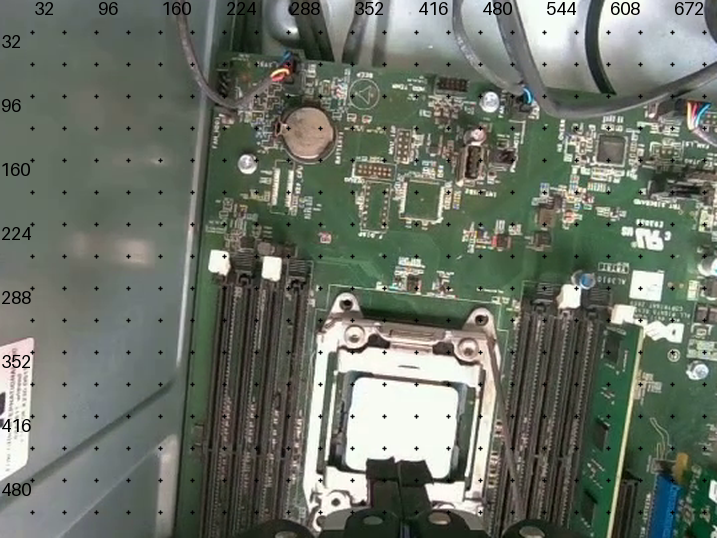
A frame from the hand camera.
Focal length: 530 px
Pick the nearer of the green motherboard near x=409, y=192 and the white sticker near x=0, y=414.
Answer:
The white sticker
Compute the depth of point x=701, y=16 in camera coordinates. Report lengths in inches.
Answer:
8.9 inches
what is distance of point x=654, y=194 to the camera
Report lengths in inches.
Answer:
8.4 inches
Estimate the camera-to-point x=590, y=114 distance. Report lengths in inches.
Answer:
8.1 inches
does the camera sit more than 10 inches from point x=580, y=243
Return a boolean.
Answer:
False
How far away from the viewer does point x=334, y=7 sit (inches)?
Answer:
9.1 inches
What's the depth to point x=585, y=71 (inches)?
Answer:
8.9 inches
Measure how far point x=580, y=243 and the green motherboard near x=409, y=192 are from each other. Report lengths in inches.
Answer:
2.9 inches
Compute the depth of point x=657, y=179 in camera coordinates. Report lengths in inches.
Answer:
8.5 inches
